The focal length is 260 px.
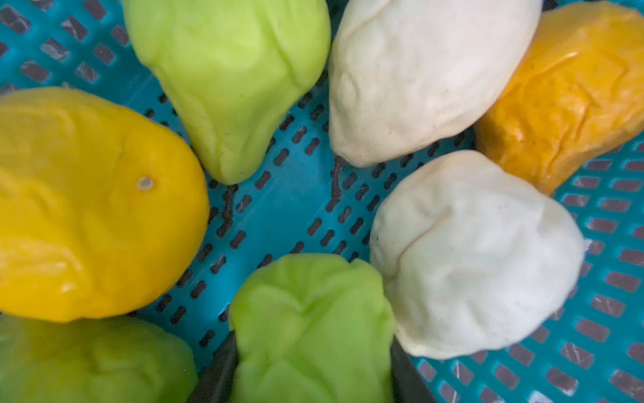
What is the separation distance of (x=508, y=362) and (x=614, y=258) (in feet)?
0.185

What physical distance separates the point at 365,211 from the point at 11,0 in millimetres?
156

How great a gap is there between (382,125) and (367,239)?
0.222ft

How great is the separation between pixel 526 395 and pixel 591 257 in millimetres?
59

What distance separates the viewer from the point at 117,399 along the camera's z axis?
0.251 feet

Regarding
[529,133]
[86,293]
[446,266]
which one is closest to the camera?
[86,293]

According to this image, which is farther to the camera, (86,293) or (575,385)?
(575,385)

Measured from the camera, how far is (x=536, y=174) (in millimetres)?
120

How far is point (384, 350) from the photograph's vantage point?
83mm

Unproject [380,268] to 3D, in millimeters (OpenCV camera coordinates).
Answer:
(25, 28, 118)

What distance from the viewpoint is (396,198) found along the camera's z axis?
0.371ft

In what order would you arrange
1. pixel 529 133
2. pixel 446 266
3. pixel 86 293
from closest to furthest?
pixel 86 293 < pixel 446 266 < pixel 529 133

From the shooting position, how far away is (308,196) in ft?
0.469

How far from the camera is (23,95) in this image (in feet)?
0.223

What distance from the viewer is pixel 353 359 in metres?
0.077

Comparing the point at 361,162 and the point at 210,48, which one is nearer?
the point at 210,48

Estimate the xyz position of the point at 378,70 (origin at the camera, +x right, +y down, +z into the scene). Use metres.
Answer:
(0.019, -0.043, 0.092)

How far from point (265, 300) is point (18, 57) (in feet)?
0.388

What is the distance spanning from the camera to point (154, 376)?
8.7 centimetres

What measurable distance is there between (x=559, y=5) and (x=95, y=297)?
0.217 m

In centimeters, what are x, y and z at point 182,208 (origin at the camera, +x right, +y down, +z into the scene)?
(-4.9, 0.2, 8.9)

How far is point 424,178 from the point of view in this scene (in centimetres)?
10.7

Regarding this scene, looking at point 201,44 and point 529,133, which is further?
point 529,133
